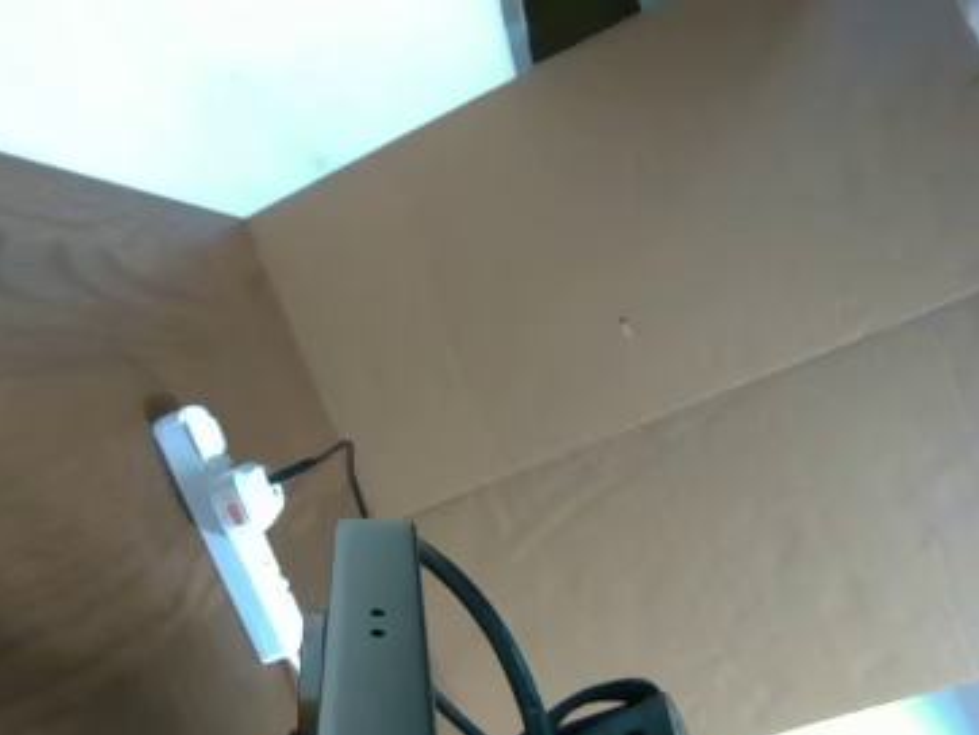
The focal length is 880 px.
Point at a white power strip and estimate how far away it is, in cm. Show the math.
Pixel: (233, 501)
Edges: (210, 549), (278, 516)
Apparent size = sqrt((278 - 210)^2 + (549 - 516)^2) = 76 px
Real size: about 5.8 cm
Distance = focal length * real size / apparent size = 880 * 5.8 / 76 = 67.2 cm
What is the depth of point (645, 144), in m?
0.95
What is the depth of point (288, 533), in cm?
83.5
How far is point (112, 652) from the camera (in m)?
0.52
